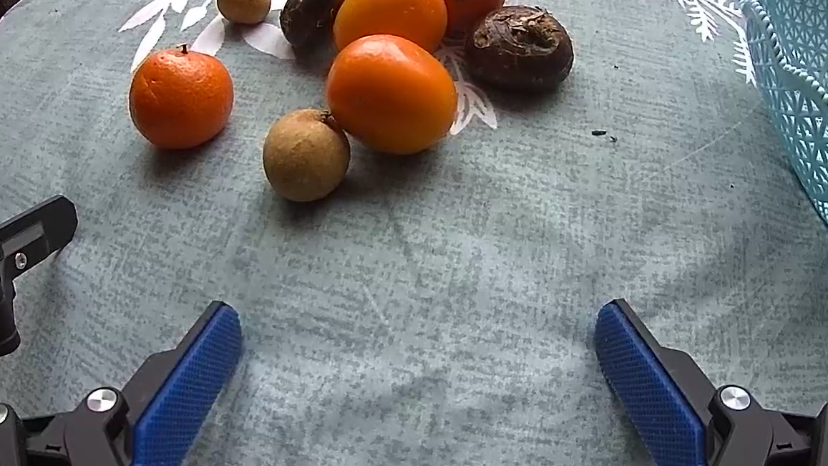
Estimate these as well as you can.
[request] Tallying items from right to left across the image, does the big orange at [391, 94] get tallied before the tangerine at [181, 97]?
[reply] Yes
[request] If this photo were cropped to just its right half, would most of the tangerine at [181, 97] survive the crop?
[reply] No
